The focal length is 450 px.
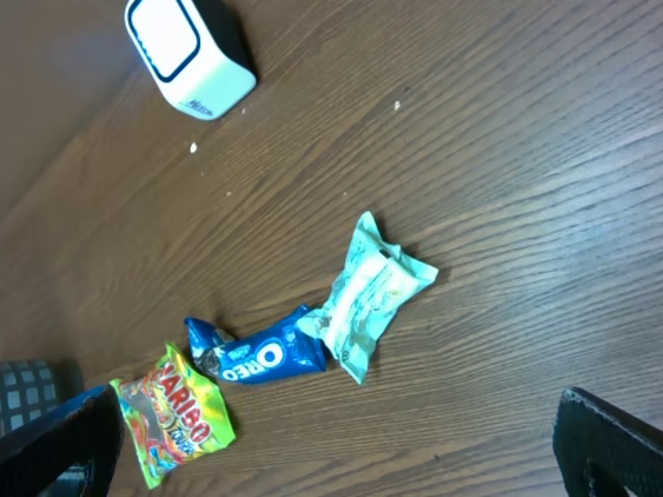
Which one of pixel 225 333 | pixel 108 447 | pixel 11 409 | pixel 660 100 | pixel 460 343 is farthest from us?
pixel 11 409

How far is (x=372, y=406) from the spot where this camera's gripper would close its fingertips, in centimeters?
31.2

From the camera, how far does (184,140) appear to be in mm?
544

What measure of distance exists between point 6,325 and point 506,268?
975 millimetres

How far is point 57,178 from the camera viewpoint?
756 millimetres

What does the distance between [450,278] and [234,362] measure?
0.741 ft

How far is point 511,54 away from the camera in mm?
318

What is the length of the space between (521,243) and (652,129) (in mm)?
104

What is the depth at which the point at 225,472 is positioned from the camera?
1.643ft

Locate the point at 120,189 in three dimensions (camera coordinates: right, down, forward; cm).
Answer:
(-29.7, -8.3, 63.2)

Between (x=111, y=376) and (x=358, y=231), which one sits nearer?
(x=358, y=231)

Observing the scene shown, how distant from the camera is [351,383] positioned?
400 millimetres

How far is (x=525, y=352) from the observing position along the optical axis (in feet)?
1.025

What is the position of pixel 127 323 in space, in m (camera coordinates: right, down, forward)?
(-0.282, 0.104, 0.622)

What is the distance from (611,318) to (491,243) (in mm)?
90

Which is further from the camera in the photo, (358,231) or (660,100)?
(358,231)

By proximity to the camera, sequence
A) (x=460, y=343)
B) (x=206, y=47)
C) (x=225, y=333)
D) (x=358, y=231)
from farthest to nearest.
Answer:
(x=225, y=333)
(x=206, y=47)
(x=358, y=231)
(x=460, y=343)

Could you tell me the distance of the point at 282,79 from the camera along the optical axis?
1.473ft

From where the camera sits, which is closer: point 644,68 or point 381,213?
point 644,68

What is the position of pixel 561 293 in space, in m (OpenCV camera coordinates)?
(0.155, 0.030, 0.299)

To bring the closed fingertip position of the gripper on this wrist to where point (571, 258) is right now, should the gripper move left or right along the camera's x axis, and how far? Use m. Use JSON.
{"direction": "right", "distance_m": 0.159}

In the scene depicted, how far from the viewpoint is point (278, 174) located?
452 mm

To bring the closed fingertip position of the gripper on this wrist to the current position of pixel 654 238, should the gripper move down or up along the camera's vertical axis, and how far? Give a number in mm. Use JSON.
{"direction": "up", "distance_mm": 41}

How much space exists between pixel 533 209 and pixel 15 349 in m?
0.960

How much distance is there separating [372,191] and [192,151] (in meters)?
0.258

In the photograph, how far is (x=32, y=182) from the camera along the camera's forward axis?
820mm

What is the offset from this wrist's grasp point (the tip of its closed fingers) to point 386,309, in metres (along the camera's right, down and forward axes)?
(0.042, 0.013, 0.253)
